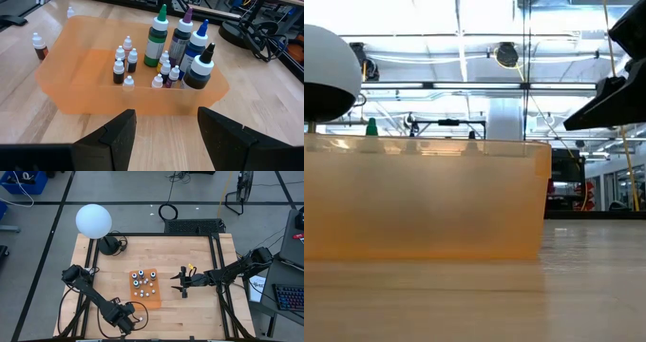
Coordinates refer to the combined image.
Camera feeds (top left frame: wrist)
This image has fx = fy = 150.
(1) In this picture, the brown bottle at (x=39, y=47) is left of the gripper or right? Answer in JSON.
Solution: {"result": "left"}
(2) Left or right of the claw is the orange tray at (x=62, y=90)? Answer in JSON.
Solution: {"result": "left"}
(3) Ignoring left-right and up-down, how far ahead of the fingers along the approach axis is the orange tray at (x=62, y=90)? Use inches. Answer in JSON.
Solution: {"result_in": 2.7}
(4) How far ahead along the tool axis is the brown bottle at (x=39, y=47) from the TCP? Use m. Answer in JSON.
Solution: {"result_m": 0.177}
